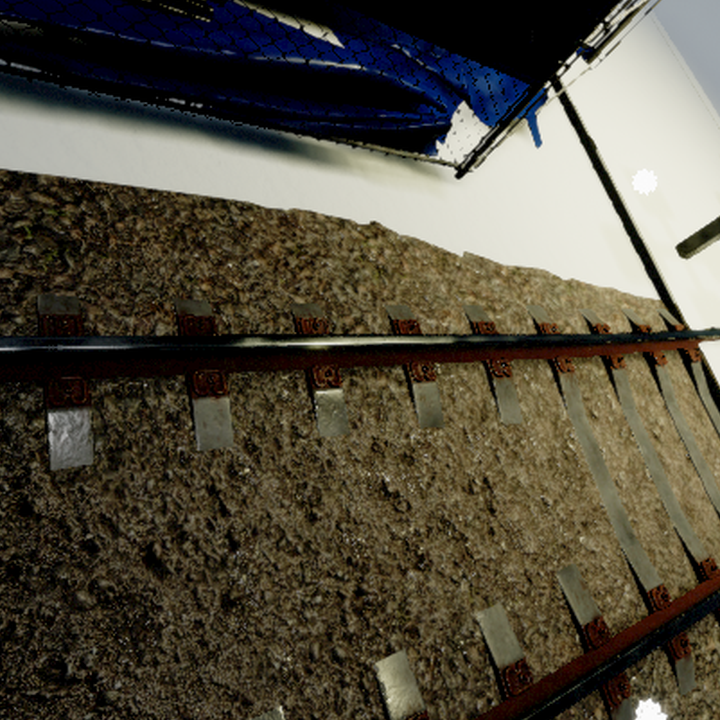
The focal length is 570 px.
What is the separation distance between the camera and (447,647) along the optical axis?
298 cm

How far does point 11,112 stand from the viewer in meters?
3.33

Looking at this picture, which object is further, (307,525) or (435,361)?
(435,361)

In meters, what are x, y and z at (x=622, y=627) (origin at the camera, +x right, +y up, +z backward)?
(1.71, -1.73, -3.59)

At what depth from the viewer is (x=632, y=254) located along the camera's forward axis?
6.15 metres

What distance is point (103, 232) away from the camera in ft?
10.4

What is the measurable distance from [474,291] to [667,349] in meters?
2.38

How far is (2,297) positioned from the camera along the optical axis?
8.99 feet

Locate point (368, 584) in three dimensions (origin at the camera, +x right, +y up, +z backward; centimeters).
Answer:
(7, -112, -294)

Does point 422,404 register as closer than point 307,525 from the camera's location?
No

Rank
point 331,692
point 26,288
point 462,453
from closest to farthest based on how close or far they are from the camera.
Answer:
point 331,692 → point 26,288 → point 462,453

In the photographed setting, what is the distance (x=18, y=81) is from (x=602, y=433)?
14.7 ft

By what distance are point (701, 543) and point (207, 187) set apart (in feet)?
14.8

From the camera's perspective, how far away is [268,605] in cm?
268

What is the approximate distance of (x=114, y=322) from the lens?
2.90 metres

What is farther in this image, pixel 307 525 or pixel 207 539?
pixel 307 525

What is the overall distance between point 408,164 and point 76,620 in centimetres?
392

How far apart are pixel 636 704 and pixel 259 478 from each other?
2673mm

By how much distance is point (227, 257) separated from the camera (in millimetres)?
3441

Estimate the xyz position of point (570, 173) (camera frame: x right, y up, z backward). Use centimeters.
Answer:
(243, 215, -625)

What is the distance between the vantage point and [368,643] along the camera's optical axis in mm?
2811

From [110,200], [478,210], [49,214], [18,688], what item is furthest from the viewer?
[478,210]

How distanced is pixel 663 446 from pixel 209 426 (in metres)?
3.87
